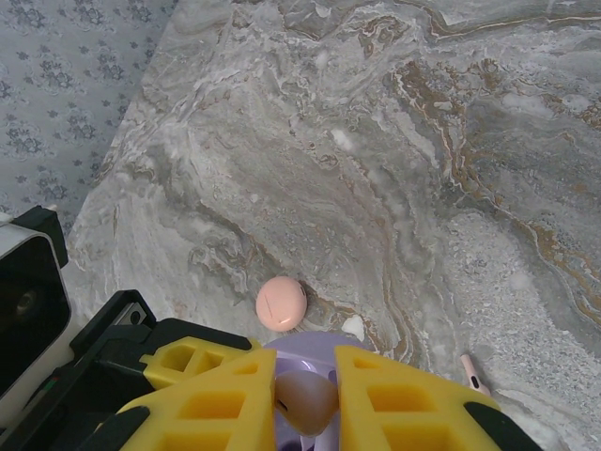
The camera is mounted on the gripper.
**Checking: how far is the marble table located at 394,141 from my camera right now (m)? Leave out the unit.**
0.332

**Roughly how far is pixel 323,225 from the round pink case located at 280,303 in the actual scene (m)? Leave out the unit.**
0.082

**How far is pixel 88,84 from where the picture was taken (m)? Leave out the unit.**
0.615

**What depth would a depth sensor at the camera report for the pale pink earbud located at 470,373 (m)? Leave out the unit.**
0.242

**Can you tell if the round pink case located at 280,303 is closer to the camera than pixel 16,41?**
yes

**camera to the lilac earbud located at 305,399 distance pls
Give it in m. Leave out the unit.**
0.092

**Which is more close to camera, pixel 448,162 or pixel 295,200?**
pixel 448,162

